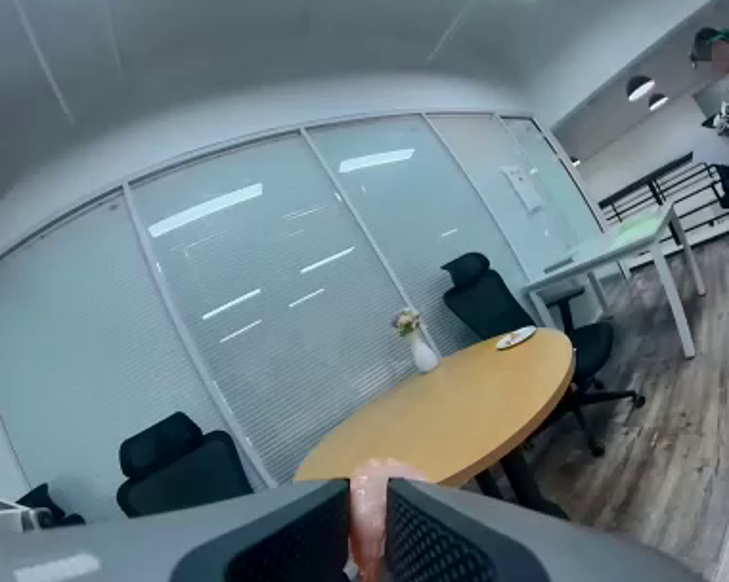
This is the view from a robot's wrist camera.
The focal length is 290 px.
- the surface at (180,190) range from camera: 1.46 metres.
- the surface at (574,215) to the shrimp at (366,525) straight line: 3.67 metres.
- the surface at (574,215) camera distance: 2.78 metres.
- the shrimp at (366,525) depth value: 0.09 metres.
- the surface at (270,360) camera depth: 1.32 metres.
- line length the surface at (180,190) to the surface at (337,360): 1.29 metres.
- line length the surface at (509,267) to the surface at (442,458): 1.89 metres.
